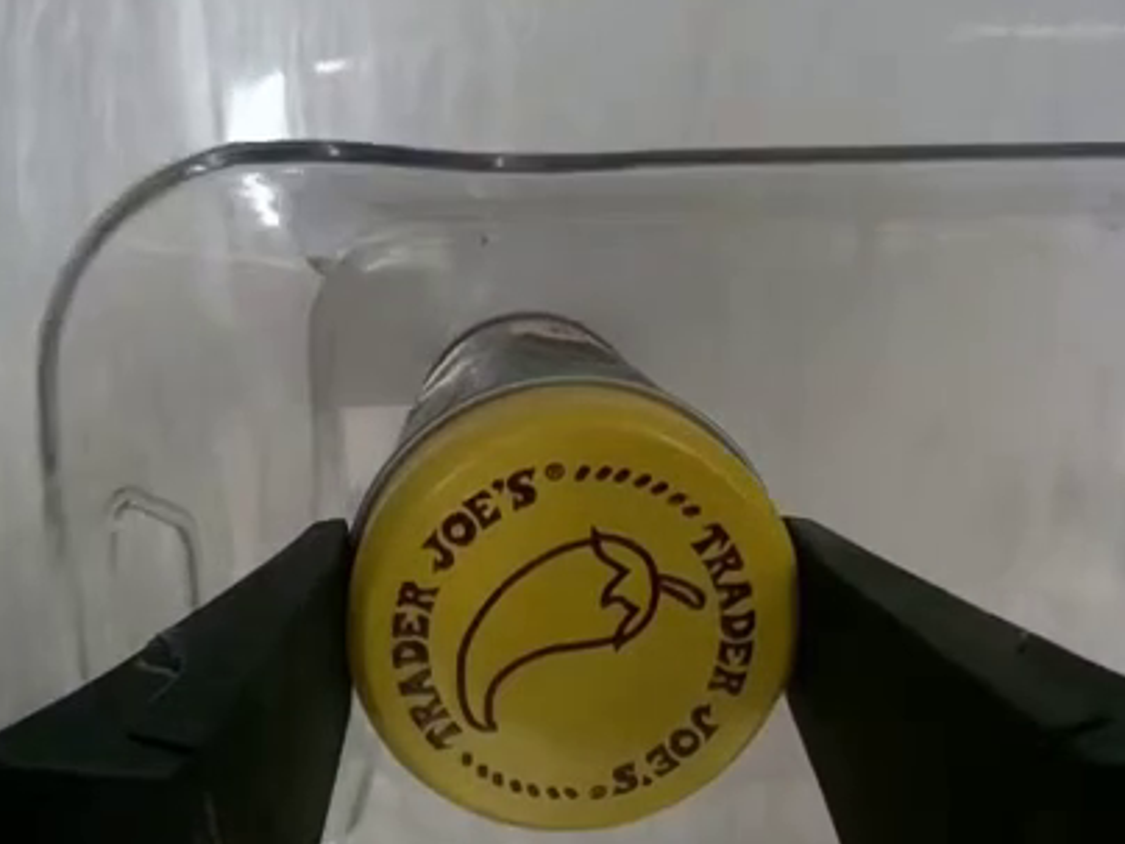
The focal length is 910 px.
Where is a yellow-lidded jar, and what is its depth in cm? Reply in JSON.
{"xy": [572, 616], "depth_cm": 9.3}
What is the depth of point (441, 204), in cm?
20.0
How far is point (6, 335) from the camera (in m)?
0.206
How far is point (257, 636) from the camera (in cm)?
7.6
